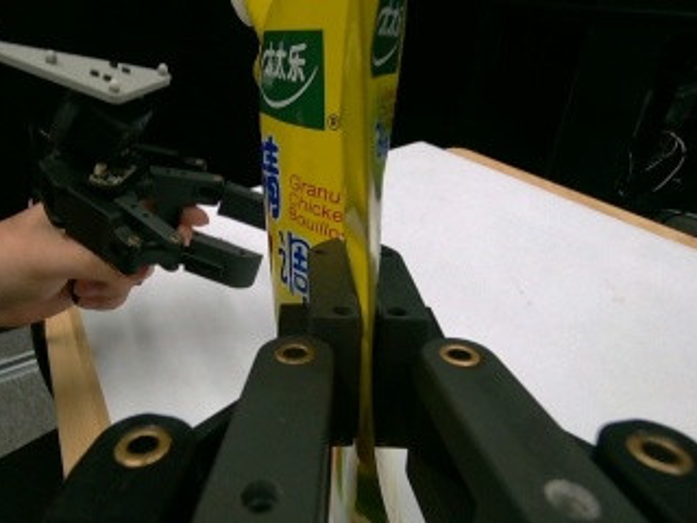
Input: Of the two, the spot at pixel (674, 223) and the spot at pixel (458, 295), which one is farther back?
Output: The spot at pixel (674, 223)
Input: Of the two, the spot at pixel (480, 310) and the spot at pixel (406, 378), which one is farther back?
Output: The spot at pixel (480, 310)
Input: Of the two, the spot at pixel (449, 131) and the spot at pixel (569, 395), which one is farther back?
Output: The spot at pixel (449, 131)
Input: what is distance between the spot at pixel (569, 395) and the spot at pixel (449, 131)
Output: 1303 millimetres
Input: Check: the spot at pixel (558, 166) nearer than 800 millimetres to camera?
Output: Nope
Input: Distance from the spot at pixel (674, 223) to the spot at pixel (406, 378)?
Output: 1994 millimetres
